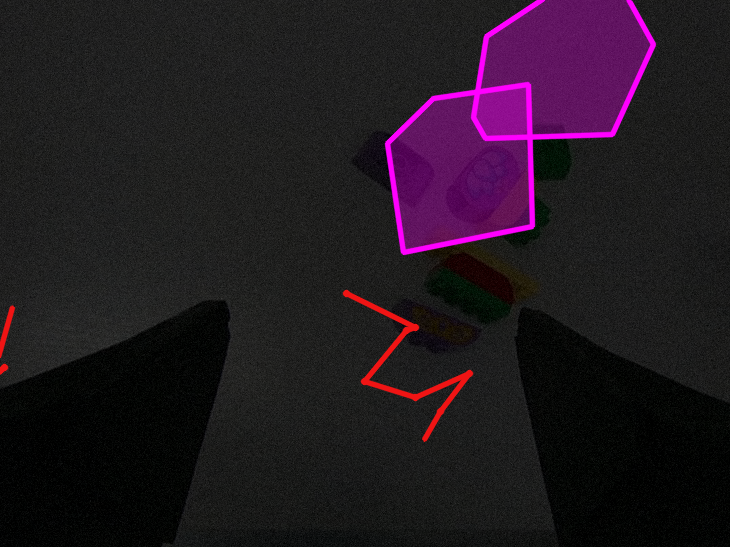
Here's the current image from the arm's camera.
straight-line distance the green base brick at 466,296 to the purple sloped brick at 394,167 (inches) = 5
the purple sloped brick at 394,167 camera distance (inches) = 16
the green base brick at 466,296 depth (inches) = 16
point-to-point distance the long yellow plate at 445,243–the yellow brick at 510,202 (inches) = 3
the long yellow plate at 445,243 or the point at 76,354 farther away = long yellow plate at 445,243
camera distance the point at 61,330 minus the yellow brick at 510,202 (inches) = -3
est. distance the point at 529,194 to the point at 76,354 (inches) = 14
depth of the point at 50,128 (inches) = 15
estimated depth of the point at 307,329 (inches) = 15
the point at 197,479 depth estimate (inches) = 14
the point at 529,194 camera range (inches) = 17
